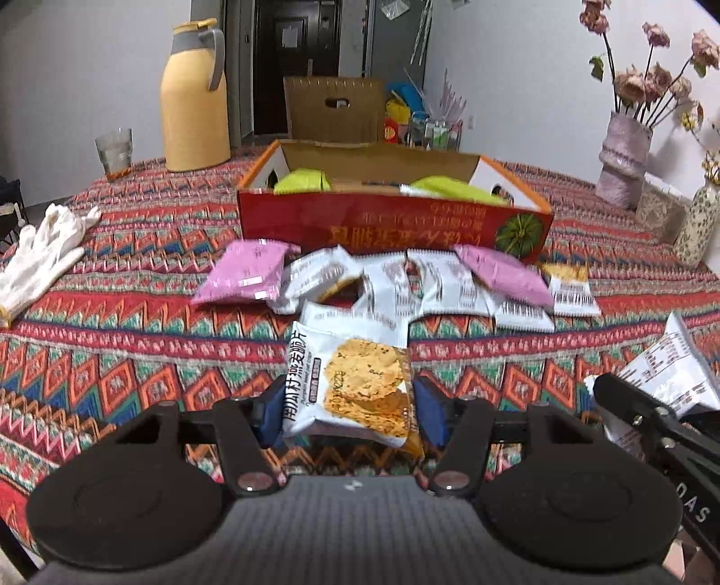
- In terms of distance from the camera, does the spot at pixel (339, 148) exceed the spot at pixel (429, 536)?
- yes
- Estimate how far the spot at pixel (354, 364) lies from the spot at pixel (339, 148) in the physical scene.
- about 41.5 cm
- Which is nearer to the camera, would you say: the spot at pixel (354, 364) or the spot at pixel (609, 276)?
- the spot at pixel (354, 364)
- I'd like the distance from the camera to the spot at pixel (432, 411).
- about 11.3 cm
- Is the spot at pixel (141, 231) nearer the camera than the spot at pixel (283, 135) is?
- yes
